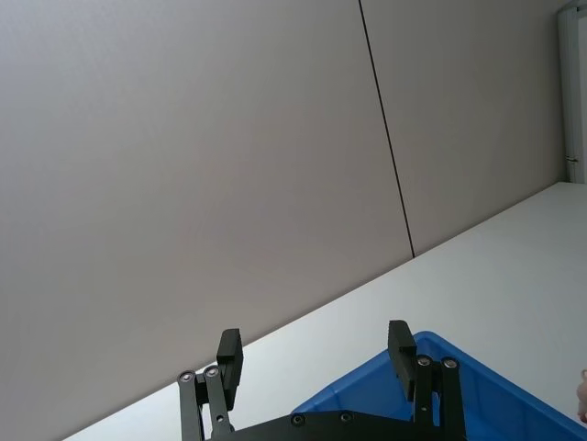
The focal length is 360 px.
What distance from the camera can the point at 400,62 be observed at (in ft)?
1.96

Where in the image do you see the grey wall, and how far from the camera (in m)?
(229, 139), 0.518 m

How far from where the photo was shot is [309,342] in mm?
537

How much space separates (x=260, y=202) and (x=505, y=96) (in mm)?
522

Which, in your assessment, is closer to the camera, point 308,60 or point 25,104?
point 25,104

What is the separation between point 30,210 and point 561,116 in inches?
37.77

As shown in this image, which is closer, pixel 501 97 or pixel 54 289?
pixel 54 289

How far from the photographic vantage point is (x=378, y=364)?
36.5 centimetres

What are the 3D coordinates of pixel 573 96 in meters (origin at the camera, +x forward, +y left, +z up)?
(0.708, -0.551, 0.235)

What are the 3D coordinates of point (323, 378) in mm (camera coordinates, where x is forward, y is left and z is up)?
(464, -36, -211)

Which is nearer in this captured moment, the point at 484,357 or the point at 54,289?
the point at 484,357

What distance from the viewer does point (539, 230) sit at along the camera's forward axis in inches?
25.20

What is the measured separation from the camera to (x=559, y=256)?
0.56 meters

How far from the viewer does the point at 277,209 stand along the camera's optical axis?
0.56 m

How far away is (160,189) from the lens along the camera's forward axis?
493 millimetres

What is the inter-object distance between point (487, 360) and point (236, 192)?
1.279 feet

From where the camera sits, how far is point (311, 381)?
0.46 metres

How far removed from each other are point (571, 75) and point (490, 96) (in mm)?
178
